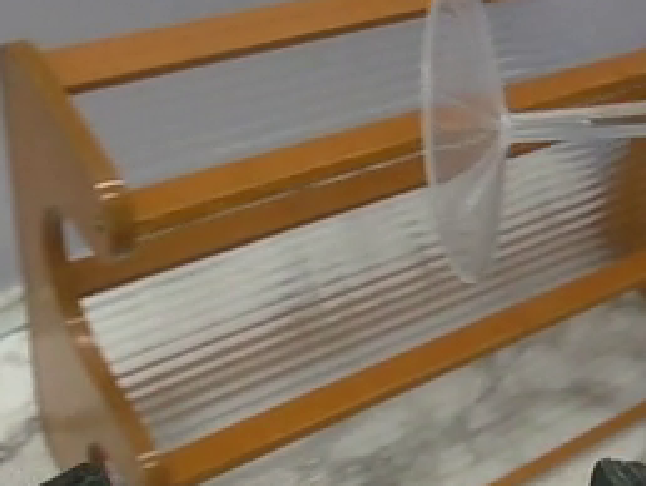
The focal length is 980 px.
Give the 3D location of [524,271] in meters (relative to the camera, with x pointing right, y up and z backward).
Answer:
(0.164, -0.024, -0.788)

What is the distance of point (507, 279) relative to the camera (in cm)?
78.7

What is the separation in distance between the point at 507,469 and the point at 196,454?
286mm

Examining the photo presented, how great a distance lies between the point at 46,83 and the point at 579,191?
55.3 cm

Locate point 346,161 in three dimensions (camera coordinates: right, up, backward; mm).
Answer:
(11, 33, -417)

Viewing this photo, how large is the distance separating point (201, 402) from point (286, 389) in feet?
0.197

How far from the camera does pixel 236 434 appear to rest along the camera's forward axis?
1.557 feet

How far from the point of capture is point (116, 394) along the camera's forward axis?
0.460m

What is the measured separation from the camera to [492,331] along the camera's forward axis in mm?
542

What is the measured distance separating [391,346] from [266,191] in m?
0.347

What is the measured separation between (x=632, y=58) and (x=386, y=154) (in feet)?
0.535

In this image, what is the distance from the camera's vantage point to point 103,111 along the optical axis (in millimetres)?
446

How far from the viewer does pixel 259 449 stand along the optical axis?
471 millimetres

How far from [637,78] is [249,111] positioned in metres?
0.197

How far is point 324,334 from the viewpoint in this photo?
0.728m

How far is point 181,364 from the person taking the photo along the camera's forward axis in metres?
0.687

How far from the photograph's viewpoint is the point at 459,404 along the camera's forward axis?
0.701 meters

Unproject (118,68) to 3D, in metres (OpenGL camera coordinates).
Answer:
(-0.085, 0.072, -0.431)
